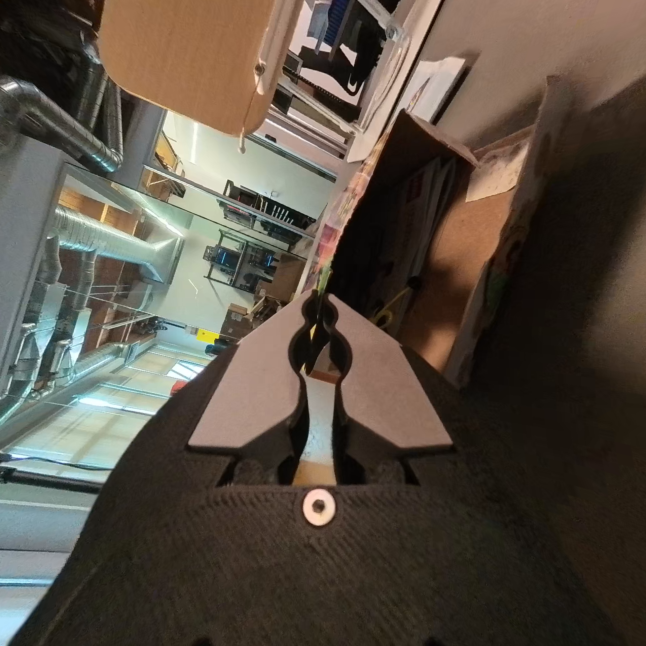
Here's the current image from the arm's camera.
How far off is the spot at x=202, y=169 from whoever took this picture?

172.8 inches

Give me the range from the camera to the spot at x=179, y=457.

2.4 inches

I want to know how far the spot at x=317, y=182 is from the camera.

162.9 inches

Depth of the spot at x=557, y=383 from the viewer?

3.5 inches

